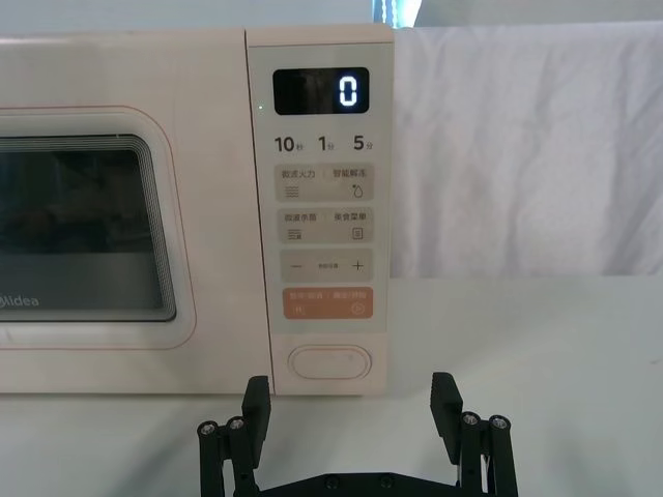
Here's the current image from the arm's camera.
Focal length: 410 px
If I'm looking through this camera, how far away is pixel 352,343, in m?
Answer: 0.278
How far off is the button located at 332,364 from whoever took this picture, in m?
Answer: 0.285
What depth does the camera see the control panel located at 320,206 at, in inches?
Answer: 9.6
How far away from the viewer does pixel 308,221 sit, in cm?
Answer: 24.8
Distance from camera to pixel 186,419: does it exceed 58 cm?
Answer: No
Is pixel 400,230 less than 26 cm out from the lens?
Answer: No
